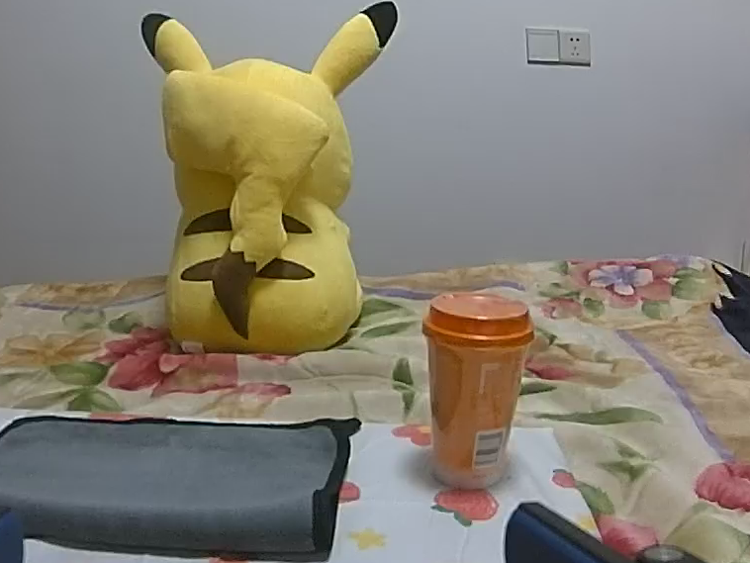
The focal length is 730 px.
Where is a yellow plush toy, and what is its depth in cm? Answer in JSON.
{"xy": [255, 134], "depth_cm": 78.2}
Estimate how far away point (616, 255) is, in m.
1.775
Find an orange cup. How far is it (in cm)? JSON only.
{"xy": [481, 334], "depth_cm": 48.5}
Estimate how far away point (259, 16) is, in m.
1.701
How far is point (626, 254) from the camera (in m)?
1.771
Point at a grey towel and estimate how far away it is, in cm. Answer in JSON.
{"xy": [156, 486], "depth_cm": 51.4}
